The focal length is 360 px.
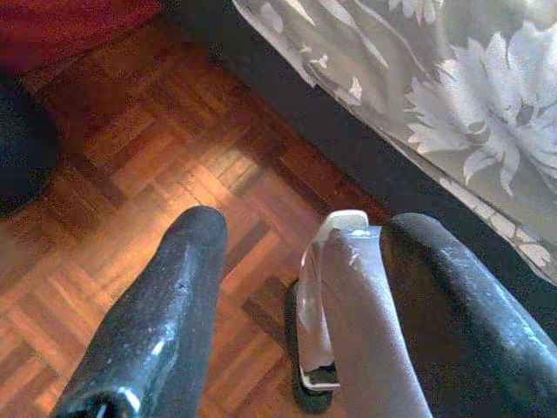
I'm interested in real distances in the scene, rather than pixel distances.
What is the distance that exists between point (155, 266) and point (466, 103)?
0.984 feet

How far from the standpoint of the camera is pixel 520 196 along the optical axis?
1.055 feet

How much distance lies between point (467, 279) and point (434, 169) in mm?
336

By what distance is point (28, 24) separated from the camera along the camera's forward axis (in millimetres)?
496

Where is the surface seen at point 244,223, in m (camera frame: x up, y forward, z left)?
(-0.026, 0.591, 0.057)

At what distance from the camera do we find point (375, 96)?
1.175 feet

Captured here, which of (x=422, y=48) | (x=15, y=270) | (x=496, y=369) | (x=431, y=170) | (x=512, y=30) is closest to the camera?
(x=496, y=369)

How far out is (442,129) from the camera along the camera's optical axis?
1.062 feet

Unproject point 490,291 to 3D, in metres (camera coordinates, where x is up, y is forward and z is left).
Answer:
(-0.015, 0.063, -0.039)

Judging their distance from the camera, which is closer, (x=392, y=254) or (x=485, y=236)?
(x=392, y=254)

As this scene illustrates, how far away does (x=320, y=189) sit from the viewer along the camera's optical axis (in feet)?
1.991

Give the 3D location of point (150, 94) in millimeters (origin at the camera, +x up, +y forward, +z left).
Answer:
(200, 617, 225)

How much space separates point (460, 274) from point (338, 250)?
0.491 feet

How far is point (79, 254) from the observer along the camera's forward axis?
56.4cm

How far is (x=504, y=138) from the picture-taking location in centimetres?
28.8

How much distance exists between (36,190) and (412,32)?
56.0 centimetres

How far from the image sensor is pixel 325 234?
27.8 cm

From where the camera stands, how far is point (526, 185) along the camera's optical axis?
30.8 centimetres

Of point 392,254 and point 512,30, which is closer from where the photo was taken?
point 392,254

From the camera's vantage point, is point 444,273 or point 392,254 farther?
point 392,254

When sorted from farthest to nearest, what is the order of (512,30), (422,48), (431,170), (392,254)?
(431,170)
(422,48)
(512,30)
(392,254)

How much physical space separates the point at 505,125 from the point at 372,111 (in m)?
0.133
